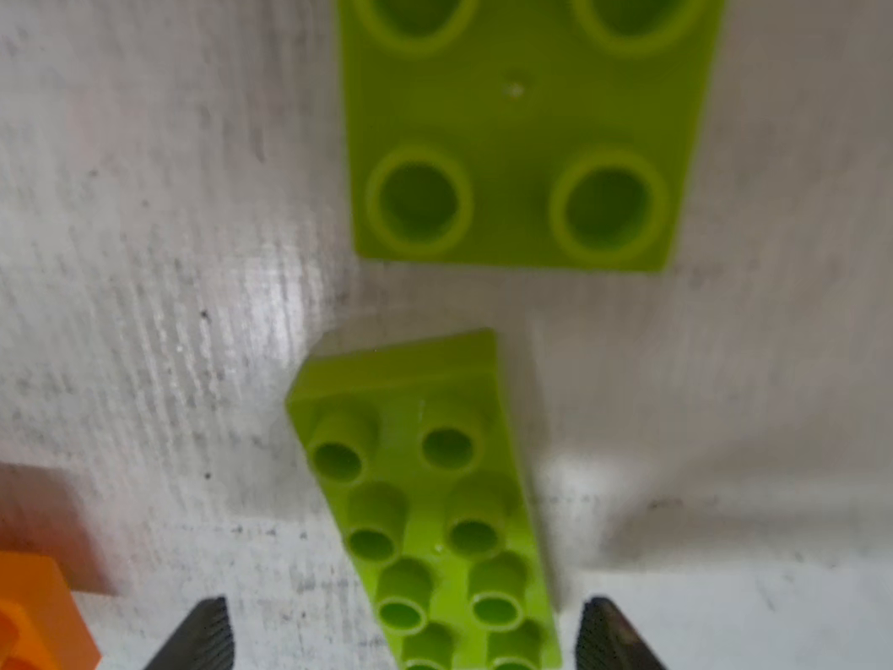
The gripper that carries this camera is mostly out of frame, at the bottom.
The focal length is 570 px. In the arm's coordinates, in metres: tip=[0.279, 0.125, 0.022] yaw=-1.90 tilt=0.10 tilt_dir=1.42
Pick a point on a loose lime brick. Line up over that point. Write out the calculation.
Loose lime brick: pixel (436, 511)
Going straight down, the gripper lands at: (399, 630)
Gap right in the image ≈ 0.006 m
Gap up in the image ≈ 0.024 m
Image right, in the arm's axes = (cos(yaw), sin(yaw)) = (cos(-1.90), sin(-1.90)) = (-0.323, -0.946)
Image up, in the arm's axes = (-sin(yaw), cos(yaw)) = (0.946, -0.323)
Move = gap right × image right + gap up × image up = 0.006 × (-0.323, -0.946) + 0.024 × (0.946, -0.323) = (0.021, -0.013) m
New position = tip + move = (0.279, 0.125) + (0.021, -0.013) = (0.300, 0.112) m
Distance to move = √(0.021² + (-0.013)²) = 0.025 m
Lined up already (within 0.02 m)? 0.025 ≥ 0.02, so no
